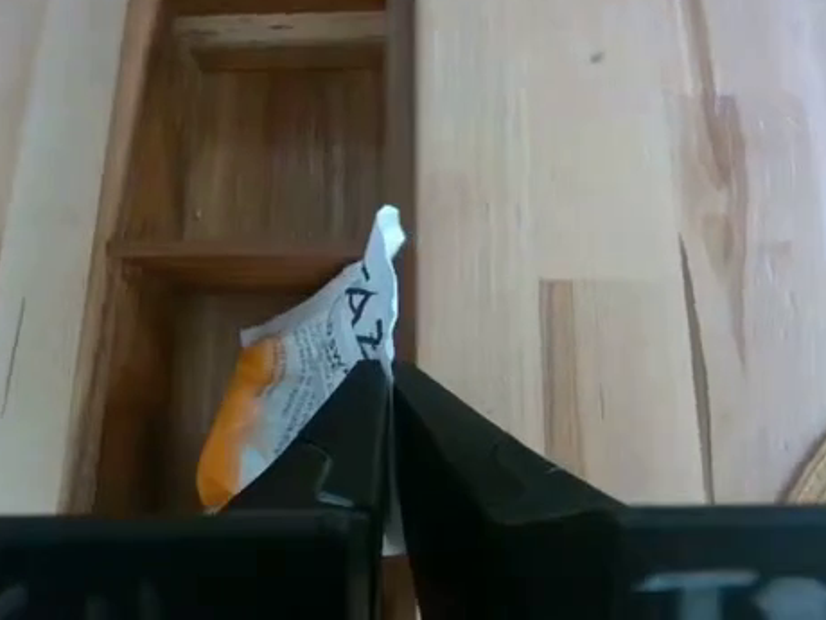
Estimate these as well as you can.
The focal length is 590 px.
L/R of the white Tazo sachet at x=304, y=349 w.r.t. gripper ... Left.
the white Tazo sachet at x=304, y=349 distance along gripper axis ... 1.2 cm.
